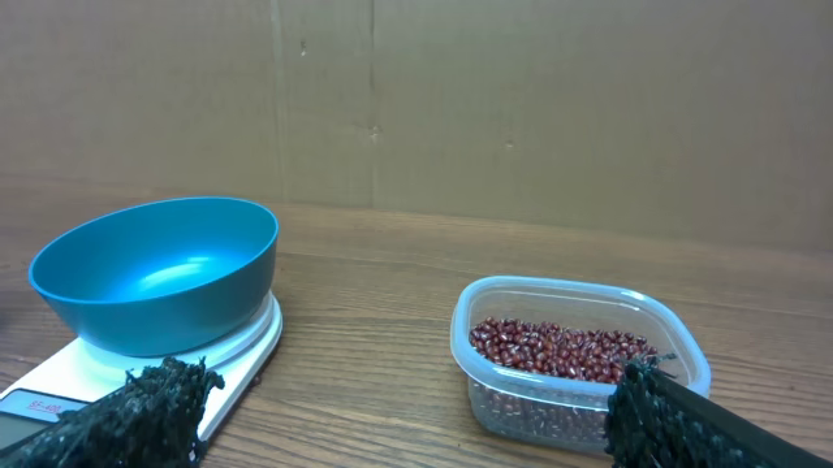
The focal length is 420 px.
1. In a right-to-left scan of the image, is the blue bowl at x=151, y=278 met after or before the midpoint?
after
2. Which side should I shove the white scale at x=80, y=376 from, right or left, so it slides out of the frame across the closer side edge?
right
